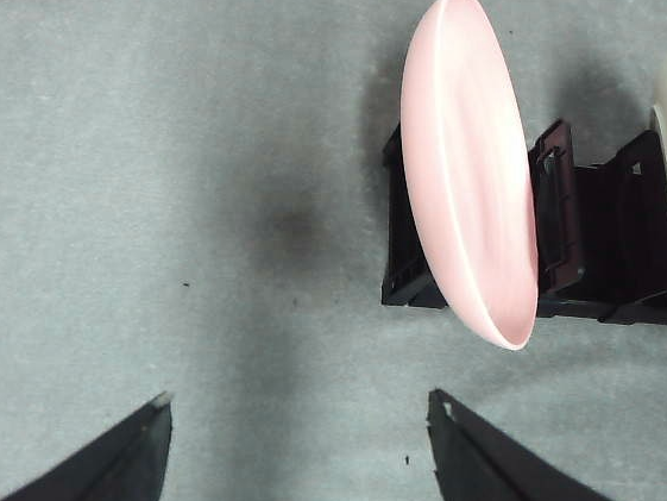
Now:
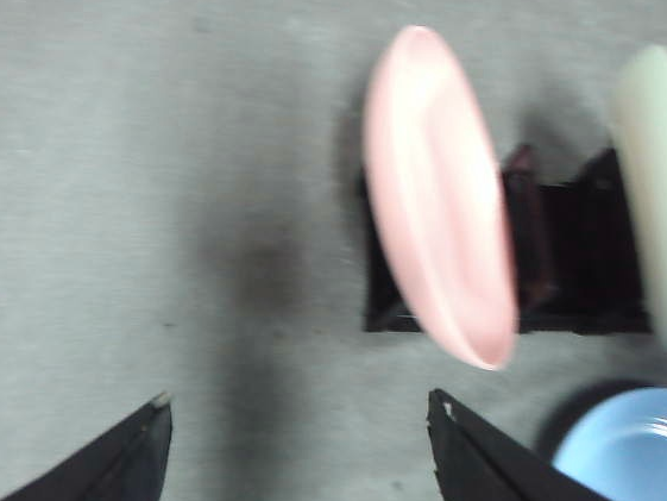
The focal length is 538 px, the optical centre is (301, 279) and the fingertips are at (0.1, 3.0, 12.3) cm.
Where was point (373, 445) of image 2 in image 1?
[385, 418]
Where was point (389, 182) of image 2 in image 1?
[424, 148]
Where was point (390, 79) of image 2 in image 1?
[429, 39]
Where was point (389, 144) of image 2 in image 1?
[426, 107]
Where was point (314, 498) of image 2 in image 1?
[323, 465]
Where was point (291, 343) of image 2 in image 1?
[309, 311]
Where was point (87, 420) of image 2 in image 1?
[103, 372]
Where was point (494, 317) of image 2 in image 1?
[518, 298]
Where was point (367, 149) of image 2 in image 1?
[402, 112]
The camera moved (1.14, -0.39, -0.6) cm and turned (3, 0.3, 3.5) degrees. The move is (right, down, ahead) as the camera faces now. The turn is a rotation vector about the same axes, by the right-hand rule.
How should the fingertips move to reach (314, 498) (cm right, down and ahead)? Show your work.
In image 1: (323, 465)
Lens distortion: small
Corrected for the turn = (323, 465) rotated by (-3, -0.3, -3.5) degrees = (333, 495)
Disparity in x = 333 - 314 = 19 px
Pixels from centre = 333 - 301 = 32 px
Depth = (focal length * move right - pixels from centre * move ahead) / disparity = (538 * 1.14 - 32 * (-0.6)) / 19 = (613.32 - (-19.2)) / 19 = 632.52 / 19 = 33.3 cm
Right of the camera = (x - centre x) * depth / focal length = (314 - 301) * 33.3 / 538 = 0.8 cm
Down from the camera = (y - centre y) * depth / focal length = (498 - 279) * 33.3 / 538 = 13.6 cm
Offset = (right, down, depth) - fingertips = (0.8, 13.6, 33.3) - (0.1, 3.0, 12.3) = (0.7, 10.6, 21.0) cm
If I closed now, would that point be between the fingertips? no
